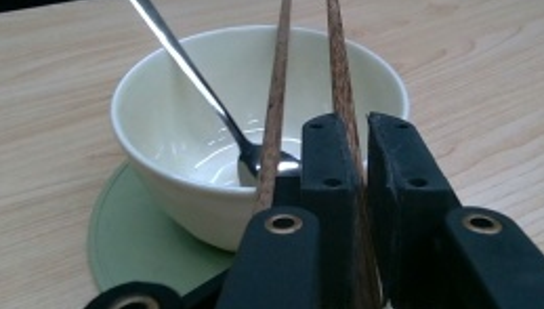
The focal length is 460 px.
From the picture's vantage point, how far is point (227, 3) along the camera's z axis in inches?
16.75

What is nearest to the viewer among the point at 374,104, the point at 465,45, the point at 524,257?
the point at 524,257

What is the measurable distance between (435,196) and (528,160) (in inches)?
8.62

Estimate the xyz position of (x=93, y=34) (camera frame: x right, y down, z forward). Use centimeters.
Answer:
(-14.4, -9.8, 37.8)

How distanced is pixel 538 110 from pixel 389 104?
16.2cm

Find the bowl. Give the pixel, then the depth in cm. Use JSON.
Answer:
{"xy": [179, 137], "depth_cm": 22.8}

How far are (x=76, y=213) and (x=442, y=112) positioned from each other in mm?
223

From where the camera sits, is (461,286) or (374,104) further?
(374,104)

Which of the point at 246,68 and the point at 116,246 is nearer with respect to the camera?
the point at 116,246

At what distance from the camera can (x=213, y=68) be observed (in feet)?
0.767

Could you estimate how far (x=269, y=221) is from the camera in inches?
2.83

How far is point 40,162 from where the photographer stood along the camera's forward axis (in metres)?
0.261

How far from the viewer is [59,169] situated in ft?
0.843

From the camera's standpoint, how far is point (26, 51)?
1.165ft

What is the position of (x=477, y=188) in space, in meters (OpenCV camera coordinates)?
(0.112, 0.018, 0.240)

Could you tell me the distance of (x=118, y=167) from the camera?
0.826ft

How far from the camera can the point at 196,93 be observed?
0.231 meters

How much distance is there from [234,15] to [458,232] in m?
0.368
